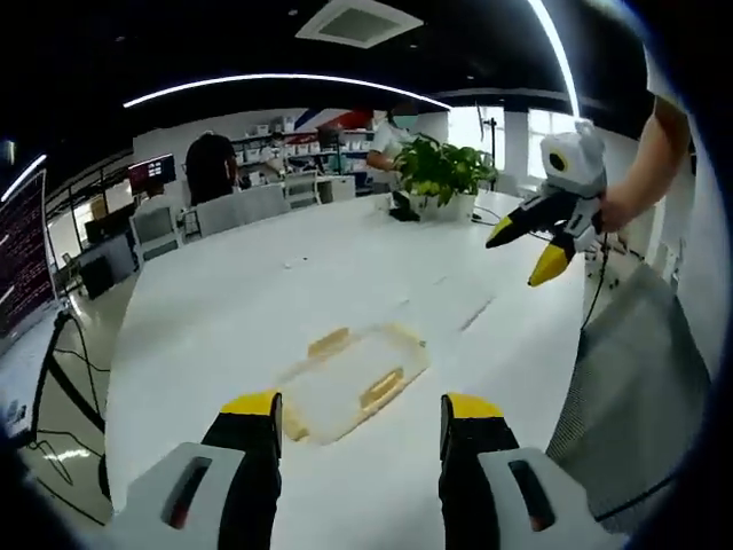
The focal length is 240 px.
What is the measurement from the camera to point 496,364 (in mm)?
266

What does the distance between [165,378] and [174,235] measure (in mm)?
2080

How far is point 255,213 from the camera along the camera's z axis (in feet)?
3.431

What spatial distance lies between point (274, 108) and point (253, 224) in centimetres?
551.8

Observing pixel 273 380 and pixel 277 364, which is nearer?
pixel 273 380

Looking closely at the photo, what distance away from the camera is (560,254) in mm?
173

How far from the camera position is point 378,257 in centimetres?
57.7

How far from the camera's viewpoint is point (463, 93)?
4125 mm

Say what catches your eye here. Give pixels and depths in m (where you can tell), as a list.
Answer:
- potted plant [441,172]: 0.743 m
- white table [263,298]: 0.437 m
- seated person [212,166]: 1.844 m
- clear plastic food container [352,382]

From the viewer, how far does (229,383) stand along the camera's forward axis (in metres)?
0.259

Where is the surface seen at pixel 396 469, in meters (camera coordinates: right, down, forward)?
(0.031, 0.168, 0.170)

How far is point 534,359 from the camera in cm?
26.1

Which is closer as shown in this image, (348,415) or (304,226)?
(348,415)

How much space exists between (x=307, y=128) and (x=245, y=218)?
18.483ft

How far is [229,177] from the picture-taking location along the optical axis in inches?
81.67

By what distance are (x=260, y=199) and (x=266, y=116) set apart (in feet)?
17.683

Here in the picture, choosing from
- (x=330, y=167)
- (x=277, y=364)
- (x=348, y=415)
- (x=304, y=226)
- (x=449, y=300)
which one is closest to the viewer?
(x=348, y=415)

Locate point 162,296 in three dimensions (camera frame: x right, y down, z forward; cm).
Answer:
(-51.5, 3.4, 46.3)
